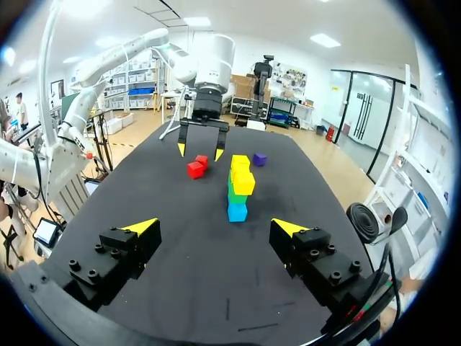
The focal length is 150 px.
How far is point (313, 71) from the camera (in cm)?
337.7
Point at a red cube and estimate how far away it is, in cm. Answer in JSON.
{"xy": [196, 169], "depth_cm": 37.4}
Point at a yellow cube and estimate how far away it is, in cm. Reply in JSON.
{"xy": [243, 183], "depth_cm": 25.3}
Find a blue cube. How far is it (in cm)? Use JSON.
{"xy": [238, 212], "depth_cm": 27.3}
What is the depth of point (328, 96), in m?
3.721
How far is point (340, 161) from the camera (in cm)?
245.2
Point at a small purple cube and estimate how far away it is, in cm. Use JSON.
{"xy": [260, 158], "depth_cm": 45.9}
